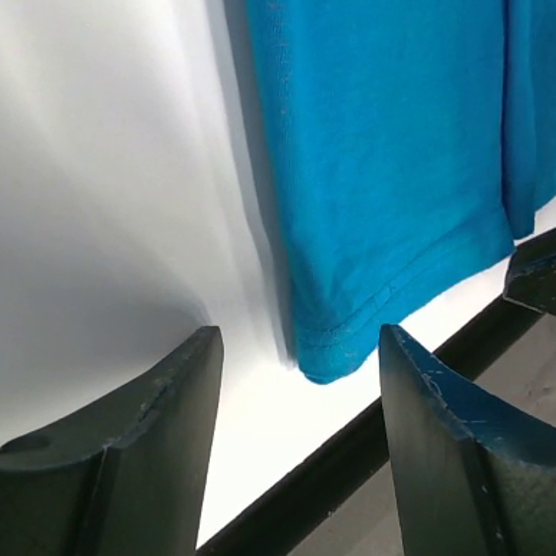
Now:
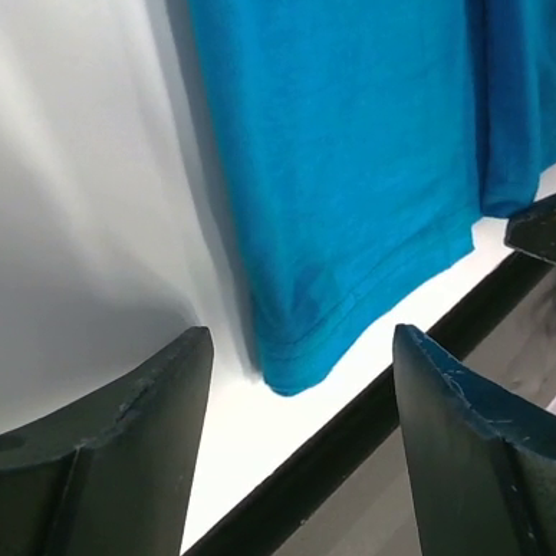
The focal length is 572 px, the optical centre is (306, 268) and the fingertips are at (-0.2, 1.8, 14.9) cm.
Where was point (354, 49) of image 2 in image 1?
[398, 45]
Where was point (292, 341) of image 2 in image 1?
[328, 328]
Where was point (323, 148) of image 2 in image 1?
[366, 141]
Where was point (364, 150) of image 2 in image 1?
[404, 145]
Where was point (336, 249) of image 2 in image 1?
[374, 241]
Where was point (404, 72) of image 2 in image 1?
[445, 70]
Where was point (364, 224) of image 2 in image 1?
[402, 218]
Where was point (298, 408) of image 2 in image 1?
[331, 396]
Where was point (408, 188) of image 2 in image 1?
[445, 185]
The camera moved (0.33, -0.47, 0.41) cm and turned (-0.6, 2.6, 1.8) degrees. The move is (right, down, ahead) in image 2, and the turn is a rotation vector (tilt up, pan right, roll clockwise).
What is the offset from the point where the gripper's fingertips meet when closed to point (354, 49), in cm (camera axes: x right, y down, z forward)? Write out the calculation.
Same point in image 1: (398, 45)
Lens distortion: small
Without the rotation = (398, 45) rotated by (0.6, -2.6, -1.8) degrees = (365, 37)
Disparity in y = 37 - 49 = -12 px
Pixels from centre = 37 - 268 = -231 px
Depth = (focal length · move down - pixels from centre · move ahead) / disparity = (572 · (-0.47) - (-231) · 0.41) / (-12) = (-268.84 - (-94.71)) / (-12) = -174.13 / (-12) = 14.5 cm
Right of the camera = (x - centre x) · depth / focal length = (354 - 306) · 14.5 / 572 = 1.2 cm
Down from the camera = (y - centre y) · depth / focal length = (49 - 268) · 14.5 / 572 = -5.6 cm
From the fingertips = (right, down, depth) - fingertips = (1.2, -5.6, 14.5) - (-0.2, 1.8, 14.9) = (1.4, -7.4, -0.4) cm
Would closing now pinch that exact spot? no
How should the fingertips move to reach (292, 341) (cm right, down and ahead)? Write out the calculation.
Same point in image 1: (328, 328)
Lens distortion: small
Without the rotation = (328, 328) rotated by (0.6, -2.6, -1.8) degrees = (304, 322)
Disparity in y = 322 - 341 = -19 px
Pixels from centre = 322 - 268 = 54 px
Depth = (focal length · move down - pixels from centre · move ahead) / disparity = (572 · (-0.47) - 54 · 0.41) / (-19) = (-268.84 - 22.14) / (-19) = -290.98 / (-19) = 15.3 cm
Right of the camera = (x - centre x) · depth / focal length = (292 - 306) · 15.3 / 572 = -0.4 cm
Down from the camera = (y - centre y) · depth / focal length = (341 - 268) · 15.3 / 572 = 2.0 cm
From the fingertips = (right, down, depth) - fingertips = (-0.4, 2.0, 15.3) - (-0.2, 1.8, 14.9) = (-0.2, 0.2, 0.4) cm
Would closing now pinch that exact spot? yes
